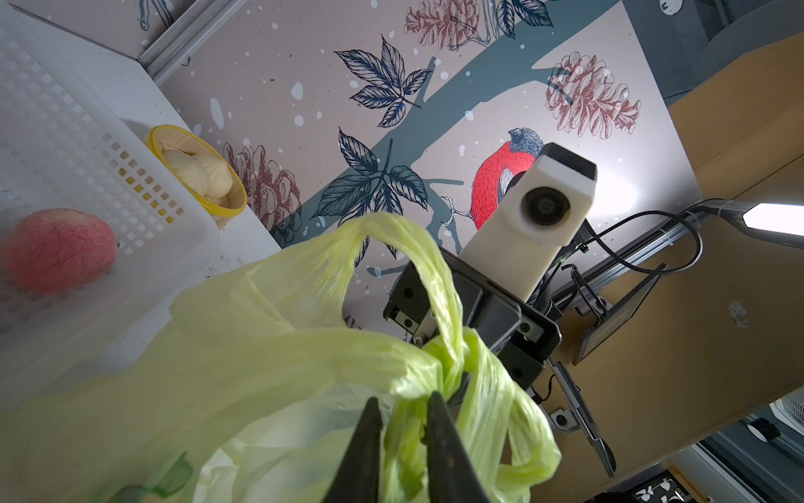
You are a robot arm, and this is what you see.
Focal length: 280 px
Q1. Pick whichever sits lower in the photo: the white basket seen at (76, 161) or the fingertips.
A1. The fingertips.

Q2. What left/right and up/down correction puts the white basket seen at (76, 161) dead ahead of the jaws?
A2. Left 34.2 centimetres, then up 2.8 centimetres.

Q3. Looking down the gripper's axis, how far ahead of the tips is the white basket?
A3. 24.2 centimetres.

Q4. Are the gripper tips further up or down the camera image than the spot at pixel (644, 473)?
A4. Up.

